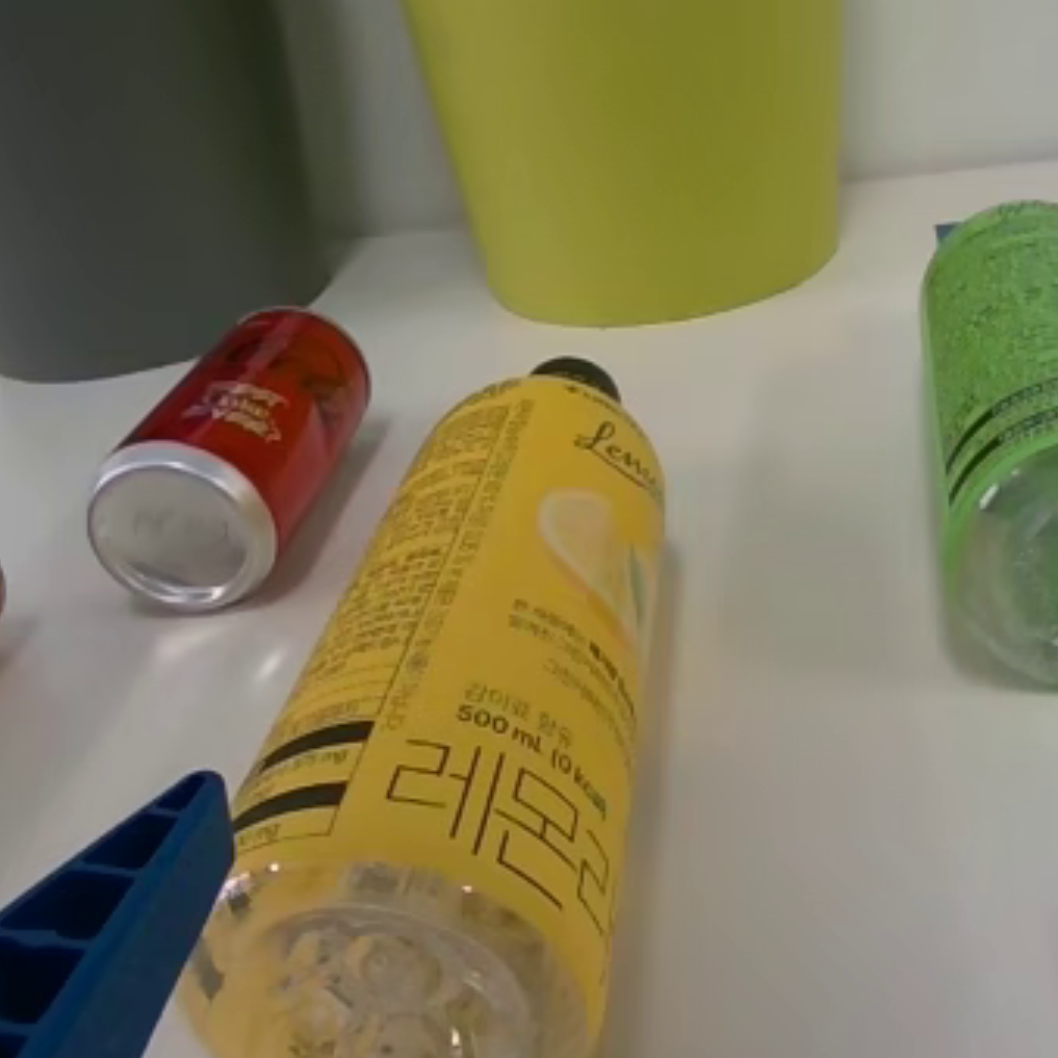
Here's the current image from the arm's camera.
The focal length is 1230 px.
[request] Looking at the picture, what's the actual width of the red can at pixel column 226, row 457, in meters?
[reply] 0.051 m
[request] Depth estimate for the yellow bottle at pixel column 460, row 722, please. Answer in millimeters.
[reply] 186 mm
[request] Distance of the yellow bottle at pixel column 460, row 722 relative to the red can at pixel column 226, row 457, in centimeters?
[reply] 17.1 cm
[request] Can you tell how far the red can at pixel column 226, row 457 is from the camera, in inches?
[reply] 12.9 in
